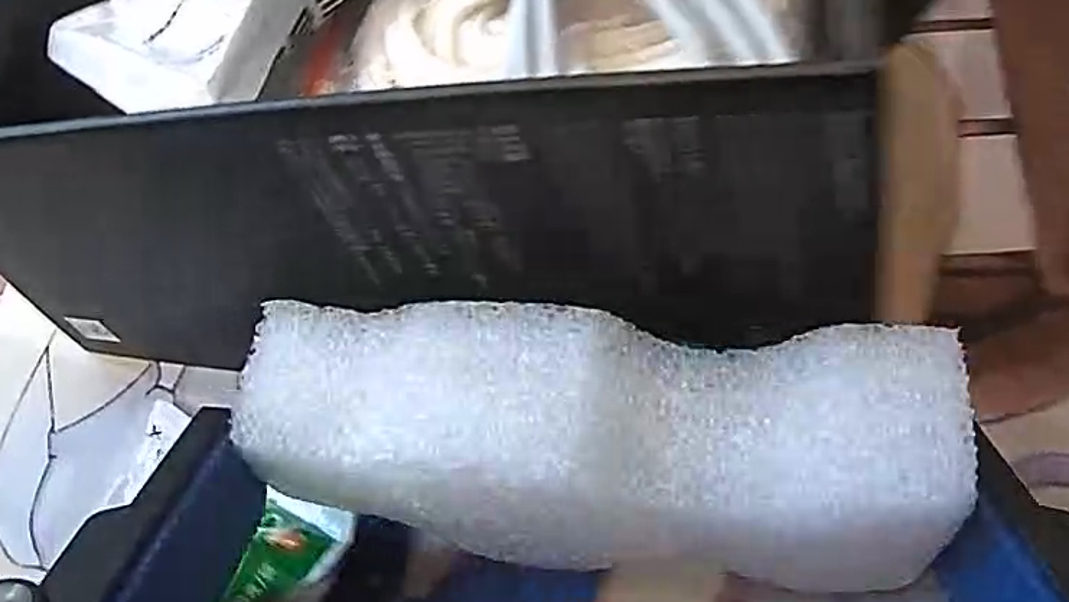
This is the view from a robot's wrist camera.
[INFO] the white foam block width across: 0.029 m
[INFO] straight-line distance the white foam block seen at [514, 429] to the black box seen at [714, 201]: 0.034 m
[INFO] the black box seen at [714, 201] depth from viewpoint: 0.102 m
